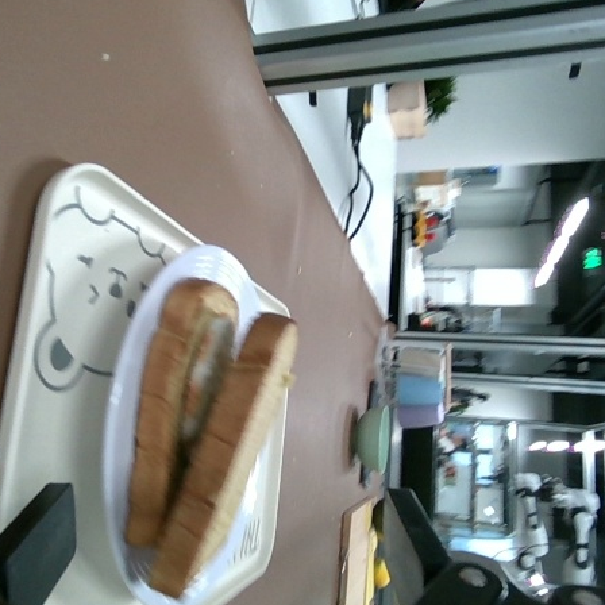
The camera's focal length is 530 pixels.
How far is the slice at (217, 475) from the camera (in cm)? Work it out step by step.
Actual size ~ 14.0 cm
Edges: (168, 595), (283, 318)
Apparent size = sqrt((283 - 168)**2 + (595 - 318)**2) = 300 px
Depth = focal length * actual size / apparent size = 530 * 14.0 / 300 = 24.7 cm
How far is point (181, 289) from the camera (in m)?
0.28
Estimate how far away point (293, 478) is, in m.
0.65
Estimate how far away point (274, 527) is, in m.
0.54
